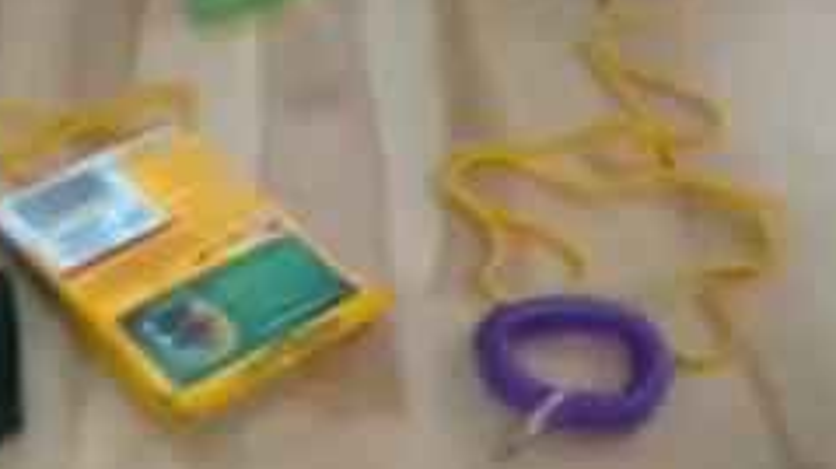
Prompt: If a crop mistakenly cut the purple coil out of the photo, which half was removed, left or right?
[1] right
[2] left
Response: [1] right

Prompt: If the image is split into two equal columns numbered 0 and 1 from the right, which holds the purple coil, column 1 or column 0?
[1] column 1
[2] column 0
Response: [2] column 0

